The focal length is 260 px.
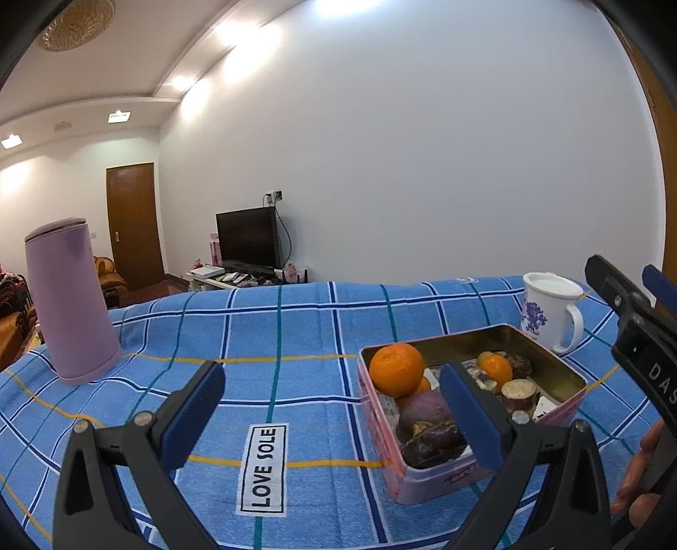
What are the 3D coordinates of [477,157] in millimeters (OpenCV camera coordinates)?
(689, -627, 966)

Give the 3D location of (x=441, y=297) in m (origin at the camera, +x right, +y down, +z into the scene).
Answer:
(0.166, 0.012, 0.368)

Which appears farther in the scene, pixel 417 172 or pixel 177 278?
pixel 177 278

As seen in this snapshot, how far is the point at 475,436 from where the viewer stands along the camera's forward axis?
69 mm

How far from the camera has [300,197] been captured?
1676mm

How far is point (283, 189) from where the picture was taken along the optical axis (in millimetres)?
1750

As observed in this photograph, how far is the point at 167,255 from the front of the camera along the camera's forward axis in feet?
12.06

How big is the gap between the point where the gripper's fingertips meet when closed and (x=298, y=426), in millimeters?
126

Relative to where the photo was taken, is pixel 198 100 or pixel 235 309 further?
pixel 198 100

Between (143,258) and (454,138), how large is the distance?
14.627ft

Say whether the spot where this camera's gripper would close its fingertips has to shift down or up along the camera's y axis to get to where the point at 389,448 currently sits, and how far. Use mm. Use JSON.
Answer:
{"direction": "down", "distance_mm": 72}

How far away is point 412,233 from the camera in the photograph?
129.2 cm

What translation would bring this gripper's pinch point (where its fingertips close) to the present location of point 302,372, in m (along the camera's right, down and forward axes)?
(-0.034, 0.062, 0.160)

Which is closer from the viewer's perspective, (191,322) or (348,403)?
(348,403)

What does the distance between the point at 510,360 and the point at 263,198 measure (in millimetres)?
1982

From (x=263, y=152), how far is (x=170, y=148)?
2410 mm

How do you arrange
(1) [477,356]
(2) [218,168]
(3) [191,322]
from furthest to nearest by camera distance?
(2) [218,168], (3) [191,322], (1) [477,356]

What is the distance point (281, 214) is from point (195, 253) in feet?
5.69

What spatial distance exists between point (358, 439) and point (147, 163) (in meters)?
4.85

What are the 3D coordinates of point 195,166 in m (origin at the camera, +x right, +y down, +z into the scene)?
(-1.584, -1.432, 2.470)

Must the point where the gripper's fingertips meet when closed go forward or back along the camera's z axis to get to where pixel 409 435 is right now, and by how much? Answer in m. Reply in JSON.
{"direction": "forward", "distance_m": 0.034}

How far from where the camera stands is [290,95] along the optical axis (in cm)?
147.5

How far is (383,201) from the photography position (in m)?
1.34

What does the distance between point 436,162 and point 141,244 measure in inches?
169.95

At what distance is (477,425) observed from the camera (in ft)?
0.23

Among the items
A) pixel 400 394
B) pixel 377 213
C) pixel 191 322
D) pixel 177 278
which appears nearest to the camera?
pixel 400 394

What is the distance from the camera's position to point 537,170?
79.9 centimetres
